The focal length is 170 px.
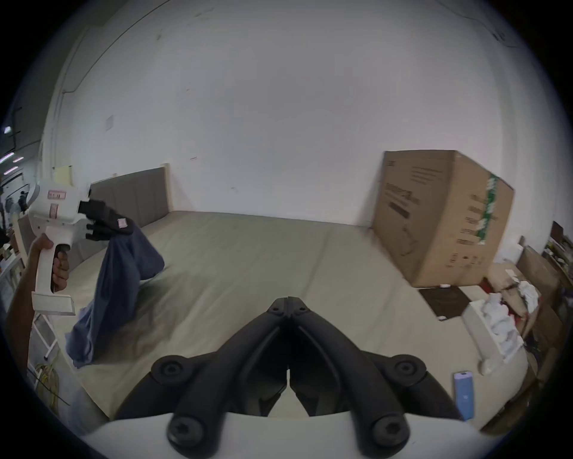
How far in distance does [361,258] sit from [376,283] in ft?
0.556

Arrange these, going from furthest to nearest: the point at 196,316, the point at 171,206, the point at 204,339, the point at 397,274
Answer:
the point at 171,206 → the point at 397,274 → the point at 196,316 → the point at 204,339

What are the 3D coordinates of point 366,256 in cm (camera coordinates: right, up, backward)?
(36.1, -12.0, -71.1)

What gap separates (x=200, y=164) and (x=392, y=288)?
1.304 meters

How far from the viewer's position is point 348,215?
1.031 metres

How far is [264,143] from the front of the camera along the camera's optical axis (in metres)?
0.943

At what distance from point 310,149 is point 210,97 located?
79.0 cm

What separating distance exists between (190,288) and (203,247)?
10.82 inches

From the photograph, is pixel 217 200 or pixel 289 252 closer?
pixel 289 252

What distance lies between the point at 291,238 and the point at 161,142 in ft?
4.213

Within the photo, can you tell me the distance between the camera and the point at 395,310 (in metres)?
0.413

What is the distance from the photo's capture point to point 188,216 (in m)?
1.096

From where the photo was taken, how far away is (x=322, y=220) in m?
1.070

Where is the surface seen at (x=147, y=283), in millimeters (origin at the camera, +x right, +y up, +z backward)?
(-497, -191, -455)

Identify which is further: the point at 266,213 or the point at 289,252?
the point at 266,213

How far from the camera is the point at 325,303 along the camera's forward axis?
0.460 meters

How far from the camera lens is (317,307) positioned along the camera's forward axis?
445 mm

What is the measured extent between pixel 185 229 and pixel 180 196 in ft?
1.462

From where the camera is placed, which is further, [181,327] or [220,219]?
[220,219]

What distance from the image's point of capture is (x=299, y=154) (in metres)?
0.942

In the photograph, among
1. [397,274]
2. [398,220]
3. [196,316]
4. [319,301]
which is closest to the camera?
[196,316]

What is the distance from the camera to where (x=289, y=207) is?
1070 millimetres

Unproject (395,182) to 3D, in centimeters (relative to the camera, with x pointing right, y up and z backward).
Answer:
(56.7, 24.5, -74.6)
